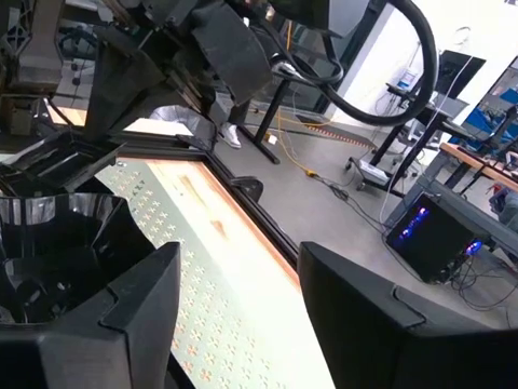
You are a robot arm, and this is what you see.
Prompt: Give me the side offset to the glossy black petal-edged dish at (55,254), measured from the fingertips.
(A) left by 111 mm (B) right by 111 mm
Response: (A) left by 111 mm

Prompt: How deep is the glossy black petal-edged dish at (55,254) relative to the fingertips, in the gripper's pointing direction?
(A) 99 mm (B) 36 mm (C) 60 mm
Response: (A) 99 mm

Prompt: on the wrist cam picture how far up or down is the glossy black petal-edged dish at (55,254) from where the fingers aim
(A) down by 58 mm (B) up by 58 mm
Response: (A) down by 58 mm

